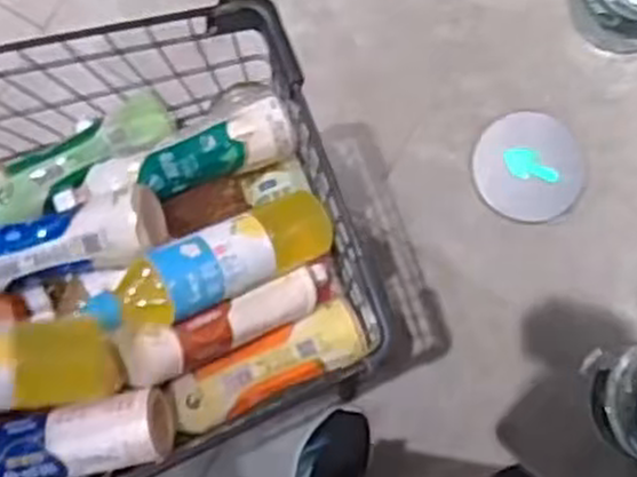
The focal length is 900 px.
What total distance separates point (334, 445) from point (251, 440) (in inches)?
5.46

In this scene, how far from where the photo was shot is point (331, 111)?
1602 mm

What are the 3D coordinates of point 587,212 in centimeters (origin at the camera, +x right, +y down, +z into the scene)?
(43.8, -4.3, 146.7)

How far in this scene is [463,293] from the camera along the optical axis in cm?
148.4

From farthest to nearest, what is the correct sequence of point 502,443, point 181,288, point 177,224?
point 502,443
point 177,224
point 181,288

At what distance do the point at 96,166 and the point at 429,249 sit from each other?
2.550 feet

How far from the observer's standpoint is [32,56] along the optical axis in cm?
72.8

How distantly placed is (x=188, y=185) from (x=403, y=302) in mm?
717

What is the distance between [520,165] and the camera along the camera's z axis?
4.898ft

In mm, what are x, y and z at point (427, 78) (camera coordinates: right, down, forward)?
(189, -279, 1563)

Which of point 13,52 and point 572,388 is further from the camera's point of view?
point 572,388

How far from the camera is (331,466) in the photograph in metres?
1.376

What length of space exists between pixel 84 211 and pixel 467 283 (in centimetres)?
84.9

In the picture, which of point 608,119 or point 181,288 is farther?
point 608,119

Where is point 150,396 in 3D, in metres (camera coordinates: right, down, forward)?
(-0.140, 0.131, 0.754)

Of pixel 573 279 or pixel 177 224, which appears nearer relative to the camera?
pixel 177 224

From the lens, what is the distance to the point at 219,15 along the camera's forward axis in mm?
737

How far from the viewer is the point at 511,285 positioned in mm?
1474

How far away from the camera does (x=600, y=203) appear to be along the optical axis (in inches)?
57.29

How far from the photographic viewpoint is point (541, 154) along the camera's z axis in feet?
4.884

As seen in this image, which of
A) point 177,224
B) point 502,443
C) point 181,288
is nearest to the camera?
point 181,288

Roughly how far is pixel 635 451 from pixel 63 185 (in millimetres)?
836

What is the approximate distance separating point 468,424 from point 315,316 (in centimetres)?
69.4
